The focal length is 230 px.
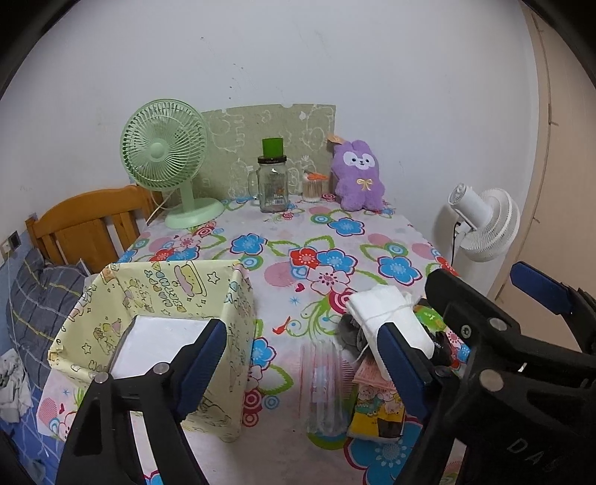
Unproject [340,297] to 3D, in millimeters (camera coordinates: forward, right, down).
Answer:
(324, 58, 53)

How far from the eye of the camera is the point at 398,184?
27.93 inches

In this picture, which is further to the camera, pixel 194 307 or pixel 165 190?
pixel 165 190

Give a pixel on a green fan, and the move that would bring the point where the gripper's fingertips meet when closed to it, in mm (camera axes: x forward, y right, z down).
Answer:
[168,157], offset (255, -276, -251)

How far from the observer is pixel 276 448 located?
158 mm

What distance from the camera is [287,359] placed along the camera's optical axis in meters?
0.243

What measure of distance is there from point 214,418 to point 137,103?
81.5cm

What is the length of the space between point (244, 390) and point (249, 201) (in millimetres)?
562

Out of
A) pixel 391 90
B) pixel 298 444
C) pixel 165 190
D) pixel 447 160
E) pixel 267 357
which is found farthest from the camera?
pixel 447 160

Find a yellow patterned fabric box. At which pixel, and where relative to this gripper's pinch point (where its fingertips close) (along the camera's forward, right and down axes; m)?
[164, 310], offset (0.126, -0.177, 0.029)

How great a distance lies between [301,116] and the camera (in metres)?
0.567

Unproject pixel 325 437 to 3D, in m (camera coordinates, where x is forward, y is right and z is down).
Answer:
(0.166, 0.023, 0.164)

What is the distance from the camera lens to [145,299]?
248mm

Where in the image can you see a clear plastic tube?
(324, 388)

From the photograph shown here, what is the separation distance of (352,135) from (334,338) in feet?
1.958

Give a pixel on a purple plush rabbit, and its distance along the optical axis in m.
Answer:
[358, 174], 0.559 m

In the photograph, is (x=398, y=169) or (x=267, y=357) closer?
(x=267, y=357)

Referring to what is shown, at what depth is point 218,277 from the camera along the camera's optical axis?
0.769 feet

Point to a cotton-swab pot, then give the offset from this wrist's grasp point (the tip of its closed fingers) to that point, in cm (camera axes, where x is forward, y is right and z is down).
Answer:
(313, 187), offset (47.9, 3.6, -23.8)

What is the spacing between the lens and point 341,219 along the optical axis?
54.2 cm

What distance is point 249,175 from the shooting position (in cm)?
65.5

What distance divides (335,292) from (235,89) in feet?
1.979
